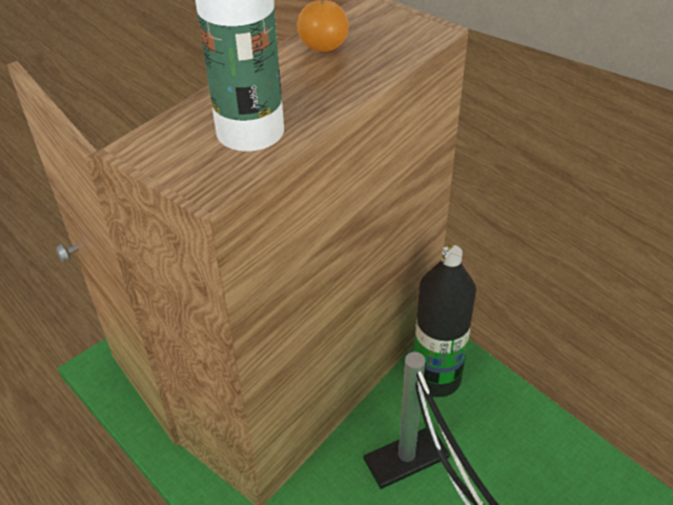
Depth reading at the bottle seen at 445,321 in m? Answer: 1.19 meters
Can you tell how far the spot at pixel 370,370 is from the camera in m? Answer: 1.30 meters
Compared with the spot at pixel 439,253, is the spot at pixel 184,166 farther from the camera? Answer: no
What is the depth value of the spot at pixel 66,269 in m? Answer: 2.77 meters
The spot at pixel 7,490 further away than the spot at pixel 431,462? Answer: yes
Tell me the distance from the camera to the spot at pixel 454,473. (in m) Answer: 1.07 meters
